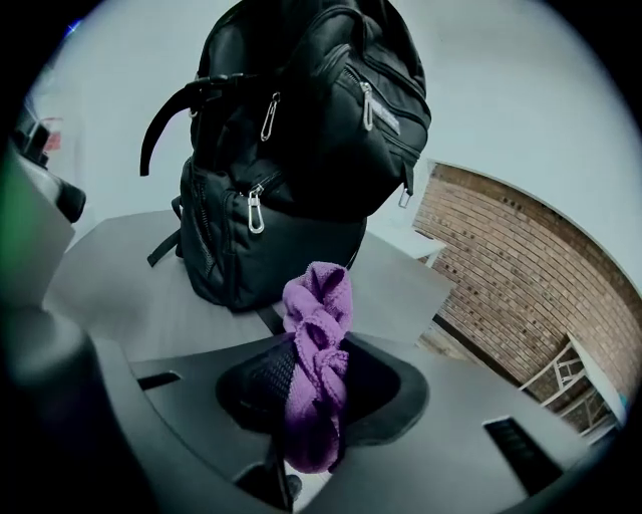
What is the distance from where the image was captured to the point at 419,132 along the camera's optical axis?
0.162 meters

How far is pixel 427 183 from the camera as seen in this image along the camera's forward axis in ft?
4.079

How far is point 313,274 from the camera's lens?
10.7cm

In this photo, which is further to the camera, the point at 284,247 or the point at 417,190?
the point at 417,190

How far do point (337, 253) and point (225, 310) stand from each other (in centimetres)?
20.4

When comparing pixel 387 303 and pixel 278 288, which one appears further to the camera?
pixel 387 303

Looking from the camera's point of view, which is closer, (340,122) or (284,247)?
(340,122)

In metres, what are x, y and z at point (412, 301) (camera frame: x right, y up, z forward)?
(0.202, -0.100, 0.313)

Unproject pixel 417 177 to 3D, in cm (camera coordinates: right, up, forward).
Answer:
(84.2, 73.6, 115.2)

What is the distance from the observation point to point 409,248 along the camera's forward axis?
2.222ft

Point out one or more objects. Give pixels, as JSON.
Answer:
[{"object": "bunched purple cloth", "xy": [319, 311]}]

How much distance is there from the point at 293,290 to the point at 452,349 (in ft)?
5.716

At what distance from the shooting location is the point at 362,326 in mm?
231

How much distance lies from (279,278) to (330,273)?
0.113m

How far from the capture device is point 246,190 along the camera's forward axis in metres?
0.134

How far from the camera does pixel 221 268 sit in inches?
6.34

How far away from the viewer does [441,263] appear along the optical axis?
4.096ft

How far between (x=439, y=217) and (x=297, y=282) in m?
1.619
